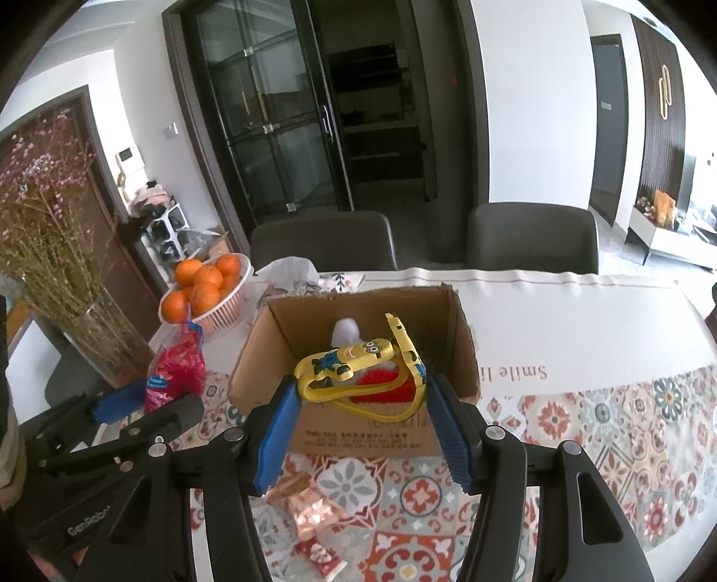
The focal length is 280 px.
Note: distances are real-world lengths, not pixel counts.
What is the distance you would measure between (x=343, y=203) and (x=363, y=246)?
0.987 metres

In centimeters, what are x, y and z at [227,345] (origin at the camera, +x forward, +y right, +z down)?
(51.5, -27.7, 7.6)

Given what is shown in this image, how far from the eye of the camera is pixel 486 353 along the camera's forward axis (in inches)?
15.75

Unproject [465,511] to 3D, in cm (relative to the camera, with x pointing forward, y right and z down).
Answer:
(24.1, 11.9, 23.7)

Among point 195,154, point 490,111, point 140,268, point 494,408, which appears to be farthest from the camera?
point 140,268

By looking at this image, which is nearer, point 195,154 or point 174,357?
point 174,357

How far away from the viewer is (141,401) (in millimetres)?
135

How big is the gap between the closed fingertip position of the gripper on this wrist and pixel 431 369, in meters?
0.265

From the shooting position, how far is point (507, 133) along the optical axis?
0.934 meters

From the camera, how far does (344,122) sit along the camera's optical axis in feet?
8.657

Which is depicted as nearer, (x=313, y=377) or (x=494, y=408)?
(x=313, y=377)

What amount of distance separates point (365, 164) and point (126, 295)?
2746 millimetres

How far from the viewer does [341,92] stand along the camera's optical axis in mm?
2389

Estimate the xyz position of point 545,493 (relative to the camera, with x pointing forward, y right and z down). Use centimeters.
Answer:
(5.3, 5.3, 5.4)

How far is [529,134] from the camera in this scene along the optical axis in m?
0.903

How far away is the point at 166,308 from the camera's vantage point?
0.466 m

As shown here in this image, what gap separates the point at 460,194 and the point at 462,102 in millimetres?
550

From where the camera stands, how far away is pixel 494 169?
1.073 metres

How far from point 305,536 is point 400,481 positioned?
5.34 inches

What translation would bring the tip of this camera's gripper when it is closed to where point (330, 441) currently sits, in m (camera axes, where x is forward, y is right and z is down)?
(0.148, -0.037, 0.110)

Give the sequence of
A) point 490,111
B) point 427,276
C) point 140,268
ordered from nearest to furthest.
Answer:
1. point 427,276
2. point 490,111
3. point 140,268

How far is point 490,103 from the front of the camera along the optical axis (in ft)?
2.813

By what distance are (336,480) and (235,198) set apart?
68.32 inches

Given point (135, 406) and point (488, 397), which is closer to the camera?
point (135, 406)

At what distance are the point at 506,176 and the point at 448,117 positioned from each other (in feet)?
1.431

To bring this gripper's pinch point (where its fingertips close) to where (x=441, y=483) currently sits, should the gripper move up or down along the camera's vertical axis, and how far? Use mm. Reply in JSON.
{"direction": "down", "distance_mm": 175}

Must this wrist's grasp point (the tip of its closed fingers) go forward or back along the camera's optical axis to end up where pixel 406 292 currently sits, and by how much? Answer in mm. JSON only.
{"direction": "forward", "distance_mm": 185}
